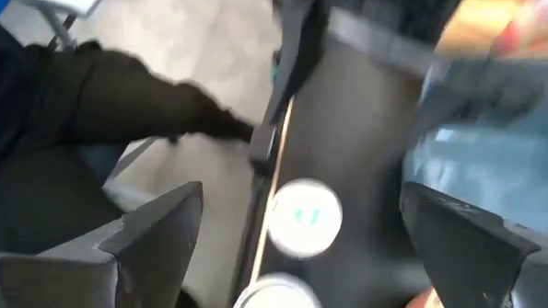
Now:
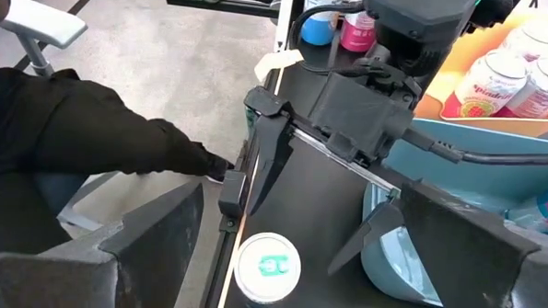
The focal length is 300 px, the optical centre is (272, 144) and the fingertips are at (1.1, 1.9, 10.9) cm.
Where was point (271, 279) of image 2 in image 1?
[309, 230]
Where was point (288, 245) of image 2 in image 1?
[326, 191]
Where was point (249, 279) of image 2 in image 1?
[283, 235]
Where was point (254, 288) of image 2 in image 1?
[290, 243]
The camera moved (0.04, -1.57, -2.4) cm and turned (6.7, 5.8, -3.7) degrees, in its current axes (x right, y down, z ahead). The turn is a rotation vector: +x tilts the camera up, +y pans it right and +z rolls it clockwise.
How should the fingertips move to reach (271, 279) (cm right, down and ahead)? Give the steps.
In image 1: (309, 230)
Lens distortion: small
Without the rotation = (309, 230) rotated by (-6.7, -5.8, 3.7) degrees = (272, 270)
Disparity in y = 270 - 279 = -9 px, too small to triangulate
Estimated depth ≈ 22.9 cm
Right of the camera = (x - centre x) * depth / focal length = (271 - 272) * 22.9 / 300 = -0.1 cm
Down from the camera = (y - centre y) * depth / focal length = (279 - 144) * 22.9 / 300 = 10.3 cm
Offset = (right, down, depth) - fingertips = (-0.1, 10.3, 22.9) - (1.1, 1.9, 10.9) = (-1.2, 8.4, 12.0) cm
Between the fingers? no
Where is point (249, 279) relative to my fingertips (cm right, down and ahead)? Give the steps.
In image 1: (283, 235)
Lens distortion: small
Without the rotation = (283, 235) rotated by (-6.7, -5.8, 3.7) degrees = (245, 275)
Disparity in x = 245 - 249 = -4 px, too small to triangulate
Estimated depth ≈ 22.8 cm
Right of the camera = (x - centre x) * depth / focal length = (249 - 272) * 22.8 / 300 = -1.7 cm
Down from the camera = (y - centre y) * depth / focal length = (279 - 144) * 22.8 / 300 = 10.3 cm
Offset = (right, down, depth) - fingertips = (-1.7, 10.3, 22.8) - (1.1, 1.9, 10.9) = (-2.8, 8.4, 11.9) cm
Between the fingers? no
